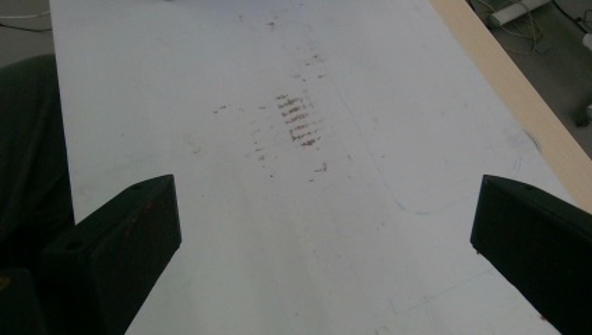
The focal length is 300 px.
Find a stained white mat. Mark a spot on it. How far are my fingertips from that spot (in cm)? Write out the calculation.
Where the fingertips would meet: at (319, 184), depth ≈ 11.2 cm
Stained white mat: at (300, 210), depth ≈ 30.7 cm
Ahead = object depth − fingertip depth = 30.7 − 11.2 = 19.5 cm
Right of the fingertips ≈ -0.3 cm
Down from the fingertips ≈ 3.7 cm
Straight-line distance = √(ahead² + right² + down²) = √(19.5² + (-0.3)² + 3.7²) = 19.9 cm
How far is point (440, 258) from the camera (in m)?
0.303
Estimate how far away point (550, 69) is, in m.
1.467
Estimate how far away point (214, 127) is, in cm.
33.3
